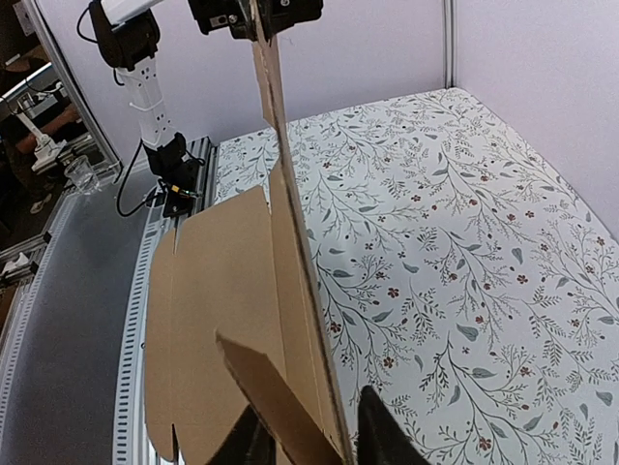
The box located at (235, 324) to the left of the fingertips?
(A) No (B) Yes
B
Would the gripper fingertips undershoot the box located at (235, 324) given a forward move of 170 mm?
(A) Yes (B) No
A
